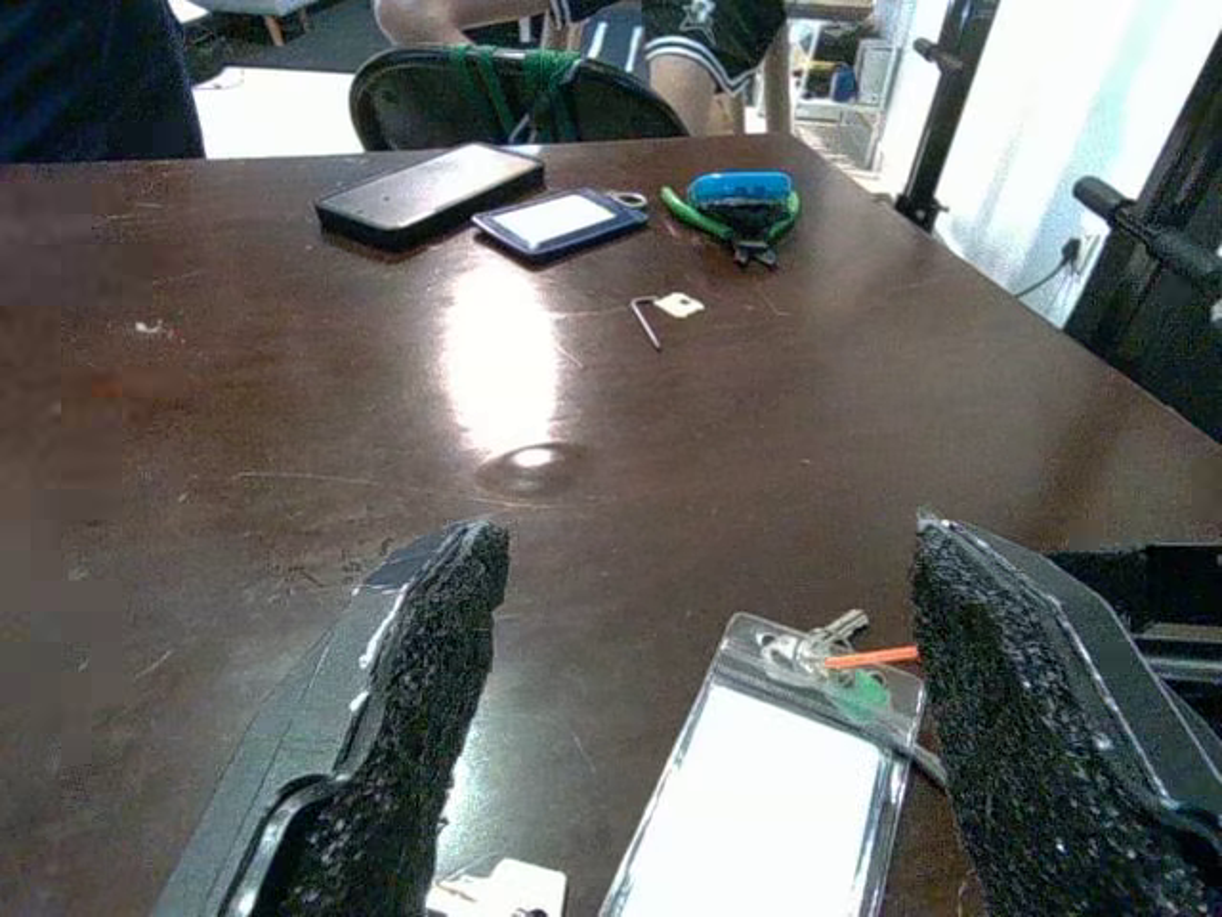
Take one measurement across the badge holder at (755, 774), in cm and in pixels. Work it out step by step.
Physical span ≈ 6.6 cm
Edges: (675, 740), (897, 835)
Span in pixels = √((897 - 675)² + (835 - 740)²) = 241 px
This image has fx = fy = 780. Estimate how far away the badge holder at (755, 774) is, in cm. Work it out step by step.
Depth = focal length · physical span / span in pixels = 780 · 6.6 / 241 = 21.4 cm
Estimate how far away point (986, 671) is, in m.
0.086
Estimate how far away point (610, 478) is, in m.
0.334
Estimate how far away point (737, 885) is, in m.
0.201
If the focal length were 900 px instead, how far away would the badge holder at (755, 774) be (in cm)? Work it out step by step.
Depth = focal length · physical span / span in pixels = 900 · 6.6 / 241 = 24.6 cm
